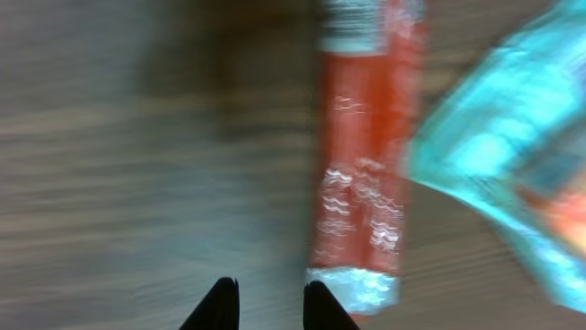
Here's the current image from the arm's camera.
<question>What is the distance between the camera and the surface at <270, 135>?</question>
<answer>About 12.3 centimeters.</answer>
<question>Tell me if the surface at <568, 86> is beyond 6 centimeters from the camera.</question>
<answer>Yes.</answer>
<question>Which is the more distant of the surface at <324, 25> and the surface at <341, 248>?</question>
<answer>The surface at <341, 248>.</answer>
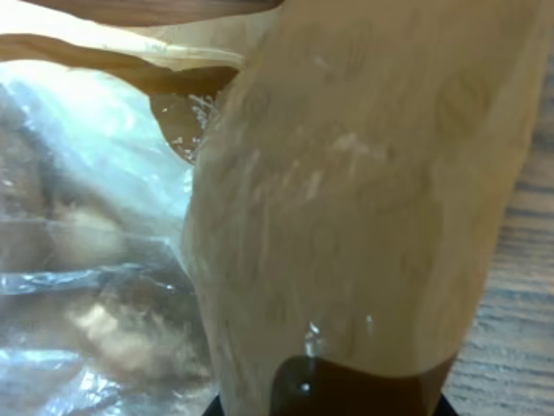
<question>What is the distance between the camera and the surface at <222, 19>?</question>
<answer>About 10.4 centimeters.</answer>
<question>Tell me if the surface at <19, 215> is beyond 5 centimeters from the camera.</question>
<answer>Yes.</answer>
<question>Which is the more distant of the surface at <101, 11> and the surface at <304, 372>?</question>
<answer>The surface at <101, 11>.</answer>
